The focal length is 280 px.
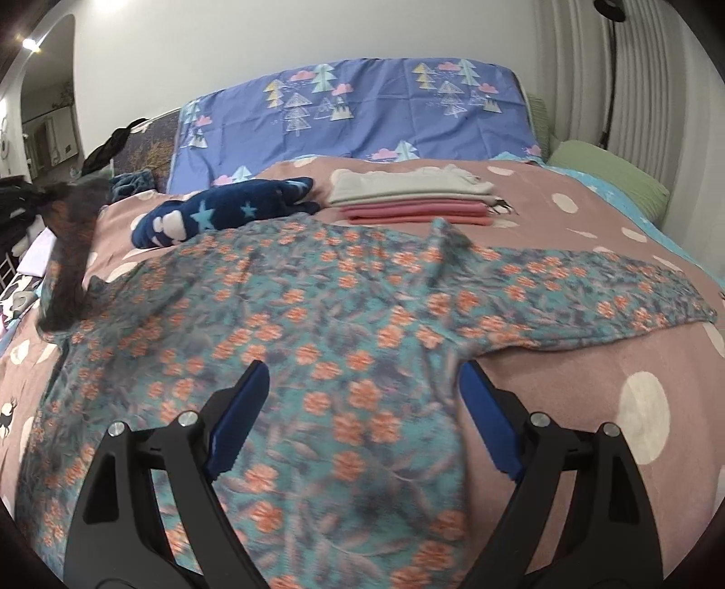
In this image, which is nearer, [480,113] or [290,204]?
[290,204]

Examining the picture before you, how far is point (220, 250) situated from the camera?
0.326 m

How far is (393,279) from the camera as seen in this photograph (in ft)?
0.805

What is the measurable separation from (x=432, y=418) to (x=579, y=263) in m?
0.230

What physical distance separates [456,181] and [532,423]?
37.4cm

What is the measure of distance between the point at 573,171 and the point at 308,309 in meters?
0.884

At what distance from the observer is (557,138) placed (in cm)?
98.6

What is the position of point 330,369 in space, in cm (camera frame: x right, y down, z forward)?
(-2.1, 5.7, 18.5)

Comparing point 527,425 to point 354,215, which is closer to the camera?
point 527,425

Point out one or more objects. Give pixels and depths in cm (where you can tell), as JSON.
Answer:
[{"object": "blue tree-print pillow", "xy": [354, 118], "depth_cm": 89.0}, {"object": "navy star-print garment", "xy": [218, 213], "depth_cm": 39.8}, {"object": "pink dotted bedcover", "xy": [567, 381], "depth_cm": 14.4}, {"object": "green cushion", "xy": [607, 172]}]

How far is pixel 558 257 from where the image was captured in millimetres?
243

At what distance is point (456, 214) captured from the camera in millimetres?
346

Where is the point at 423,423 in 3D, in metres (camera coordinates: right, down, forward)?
(0.035, 0.078, 0.142)

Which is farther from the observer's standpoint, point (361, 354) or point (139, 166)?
point (139, 166)

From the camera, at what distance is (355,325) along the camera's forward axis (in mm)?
215

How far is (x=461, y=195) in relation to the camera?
1.106 ft

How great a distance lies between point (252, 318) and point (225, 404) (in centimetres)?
16.7

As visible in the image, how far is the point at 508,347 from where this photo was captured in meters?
0.175
